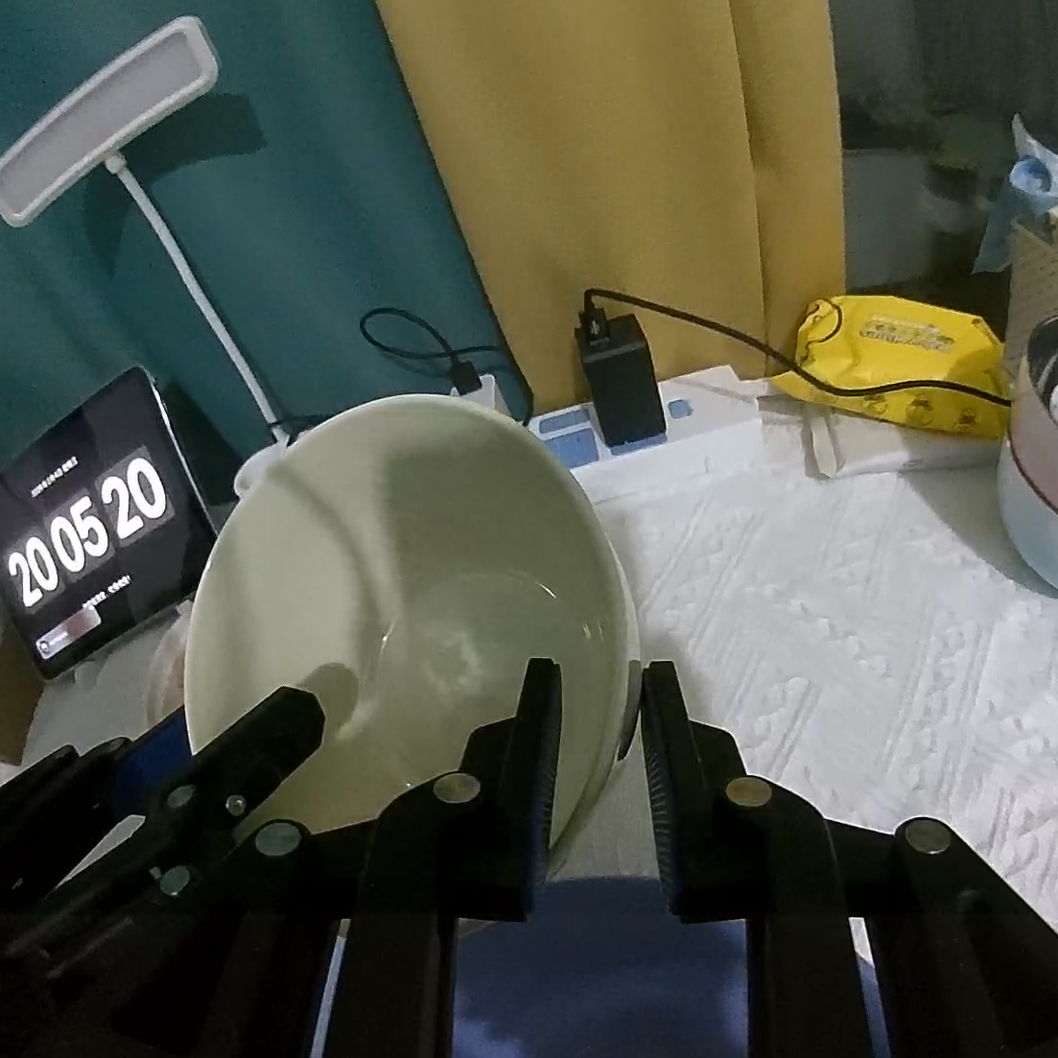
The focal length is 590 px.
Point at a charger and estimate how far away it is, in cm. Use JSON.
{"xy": [613, 345], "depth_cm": 30.1}
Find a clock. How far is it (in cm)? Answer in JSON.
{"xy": [90, 531], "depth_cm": 32.8}
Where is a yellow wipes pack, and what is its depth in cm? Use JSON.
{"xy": [853, 341], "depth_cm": 30.0}
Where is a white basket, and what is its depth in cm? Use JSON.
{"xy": [1049, 285], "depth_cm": 25.5}
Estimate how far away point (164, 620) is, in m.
0.37
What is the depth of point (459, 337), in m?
0.38
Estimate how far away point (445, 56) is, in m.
0.21
